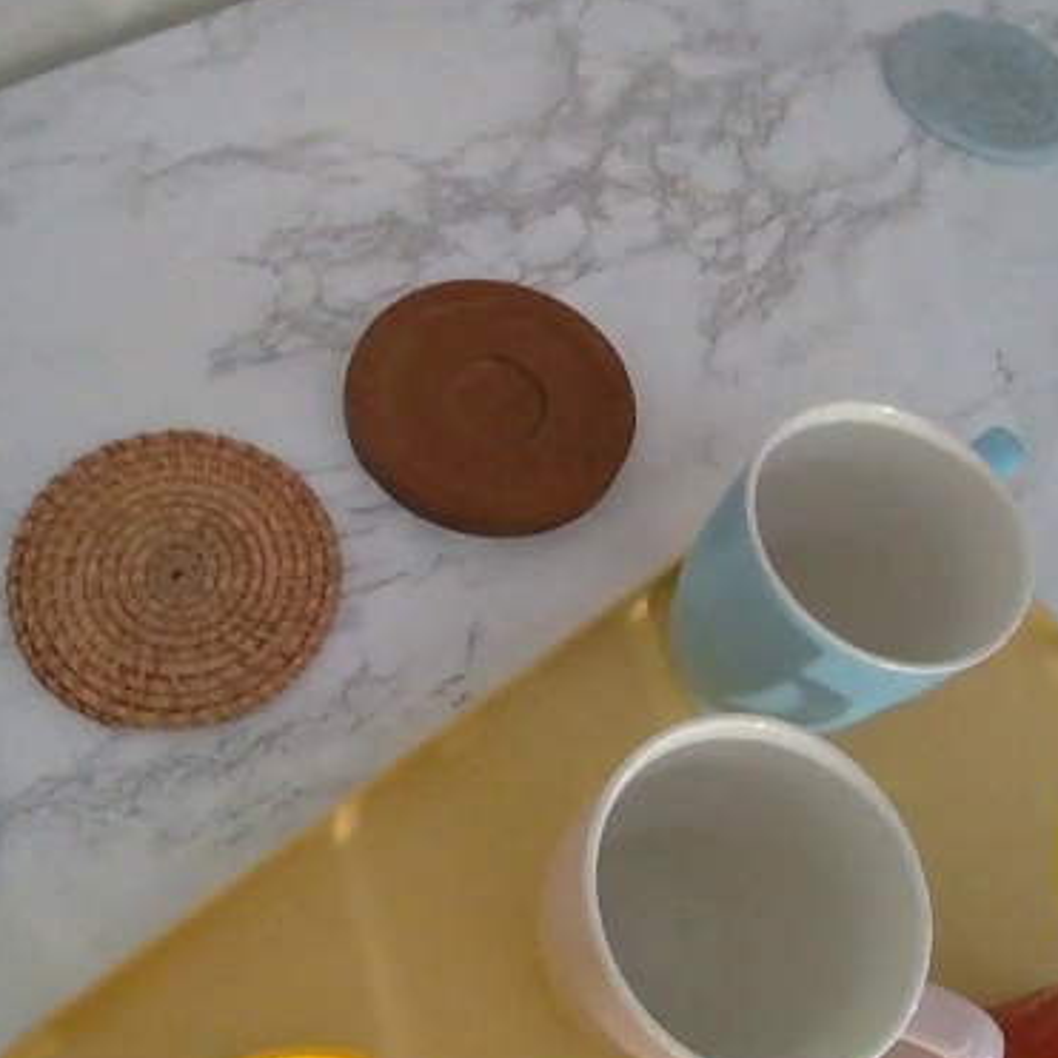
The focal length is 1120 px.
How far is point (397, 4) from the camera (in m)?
0.54
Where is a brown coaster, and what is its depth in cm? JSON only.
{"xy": [175, 577], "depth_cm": 36.9}
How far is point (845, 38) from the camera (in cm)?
58.4
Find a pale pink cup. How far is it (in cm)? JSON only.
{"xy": [737, 902], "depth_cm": 32.8}
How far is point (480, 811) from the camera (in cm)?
34.7
